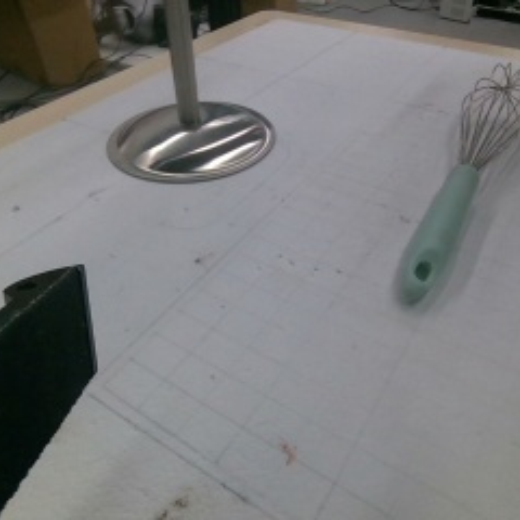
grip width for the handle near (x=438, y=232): 2.5 centimetres
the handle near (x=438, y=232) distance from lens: 28.8 centimetres
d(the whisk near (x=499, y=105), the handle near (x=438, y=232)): 26.5 centimetres
